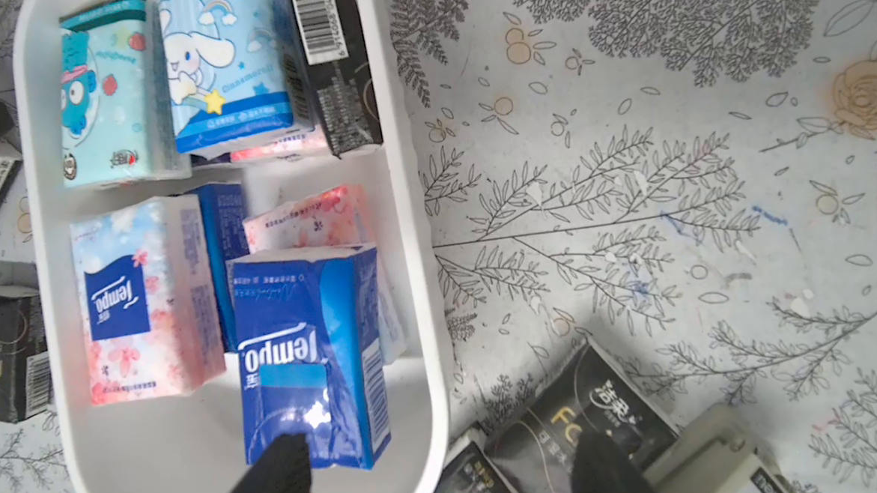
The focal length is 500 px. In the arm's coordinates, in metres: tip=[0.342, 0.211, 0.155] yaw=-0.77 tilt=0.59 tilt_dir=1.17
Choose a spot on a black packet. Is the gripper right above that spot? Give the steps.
Black packet: at (590, 396)
Spot straight below the gripper: (515, 321)
Error right in the image ≈ 0.031 m
Error up in the image ≈ -0.022 m
Image right, in the arm's axes = (cos(yaw), sin(yaw)) = (cos(-0.77), sin(-0.77)) = (0.718, -0.696)
Image up, in the arm's axes = (-sin(yaw), cos(yaw)) = (0.696, 0.718)
Move = error right × image right + error up × image up = 0.031 × (0.718, -0.696) + (-0.022) × (0.696, 0.718) = (0.007, -0.037) m
New position = tip + move = (0.342, 0.211) + (0.007, -0.037) = (0.349, 0.174) m
Distance to move = √(0.007² + (-0.037)²) = 0.038 m
Lined up (within 0.02 m)? 0.038 ≥ 0.02, so no
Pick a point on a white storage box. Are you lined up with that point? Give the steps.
White storage box: at (156, 452)
Spot straight below the gripper: (515, 321)
Error right in the image ≈ -0.156 m
Error up in the image ≈ -0.054 m
Image right, in the arm's axes = (cos(yaw), sin(yaw)) = (cos(-0.77), sin(-0.77)) = (0.718, -0.696)
Image up, in the arm's axes = (-sin(yaw), cos(yaw)) = (0.696, 0.718)
Move = error right × image right + error up × image up = -0.156 × (0.718, -0.696) + (-0.054) × (0.696, 0.718) = (-0.150, 0.070) m
New position = tip + move = (0.342, 0.211) + (-0.150, 0.070) = (0.192, 0.281) m
Distance to move = √((-0.150)² + 0.070²) = 0.166 m
Lined up (within 0.02 m)? 0.166 ≥ 0.02, so no
